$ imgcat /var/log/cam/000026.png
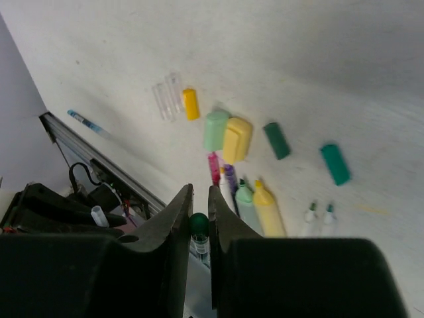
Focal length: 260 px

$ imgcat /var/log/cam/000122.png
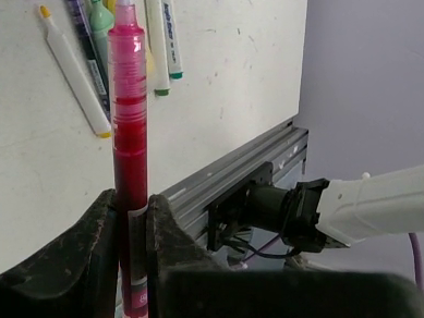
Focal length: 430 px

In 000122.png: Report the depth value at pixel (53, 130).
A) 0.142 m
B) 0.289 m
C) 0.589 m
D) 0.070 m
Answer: B) 0.289 m
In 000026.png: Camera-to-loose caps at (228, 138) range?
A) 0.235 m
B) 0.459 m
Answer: A) 0.235 m
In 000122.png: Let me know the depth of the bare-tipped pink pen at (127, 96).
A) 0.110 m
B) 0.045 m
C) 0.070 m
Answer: A) 0.110 m
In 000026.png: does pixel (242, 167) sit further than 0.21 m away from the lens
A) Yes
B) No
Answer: A) Yes
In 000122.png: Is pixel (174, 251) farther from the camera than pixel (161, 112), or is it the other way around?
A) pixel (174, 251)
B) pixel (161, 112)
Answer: B) pixel (161, 112)
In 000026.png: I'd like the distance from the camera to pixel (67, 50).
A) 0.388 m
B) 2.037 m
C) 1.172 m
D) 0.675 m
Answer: A) 0.388 m
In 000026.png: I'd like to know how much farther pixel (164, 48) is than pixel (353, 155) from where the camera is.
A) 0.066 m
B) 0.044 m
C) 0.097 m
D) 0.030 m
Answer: A) 0.066 m
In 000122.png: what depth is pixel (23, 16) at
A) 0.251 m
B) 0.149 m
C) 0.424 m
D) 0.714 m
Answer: A) 0.251 m
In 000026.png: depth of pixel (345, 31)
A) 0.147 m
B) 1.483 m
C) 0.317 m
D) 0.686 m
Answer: A) 0.147 m
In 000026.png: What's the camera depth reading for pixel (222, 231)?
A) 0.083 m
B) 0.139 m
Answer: A) 0.083 m
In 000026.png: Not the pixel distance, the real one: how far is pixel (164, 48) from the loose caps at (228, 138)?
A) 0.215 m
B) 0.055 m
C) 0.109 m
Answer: C) 0.109 m
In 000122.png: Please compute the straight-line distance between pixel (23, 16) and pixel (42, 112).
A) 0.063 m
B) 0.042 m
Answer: A) 0.063 m
